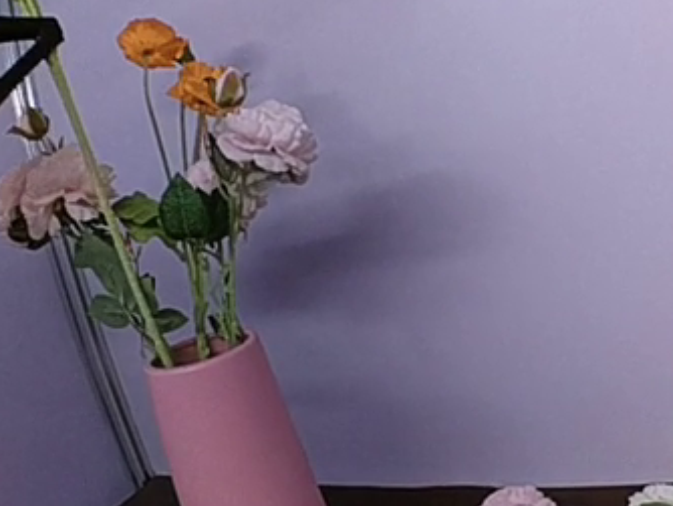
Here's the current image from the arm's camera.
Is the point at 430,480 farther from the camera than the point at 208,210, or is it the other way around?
the point at 430,480

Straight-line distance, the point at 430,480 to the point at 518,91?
around 44 cm

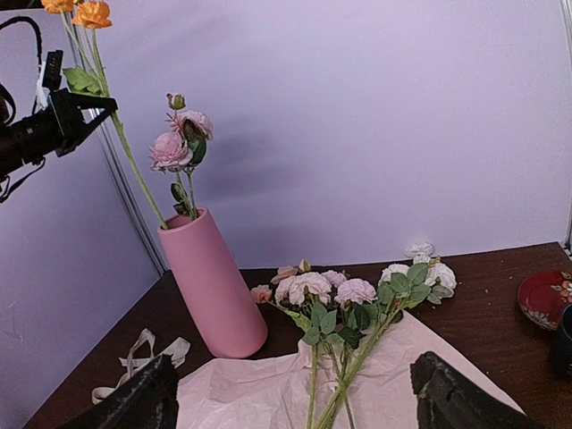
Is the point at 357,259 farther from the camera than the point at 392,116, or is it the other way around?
the point at 357,259

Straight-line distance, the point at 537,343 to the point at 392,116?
around 48 cm

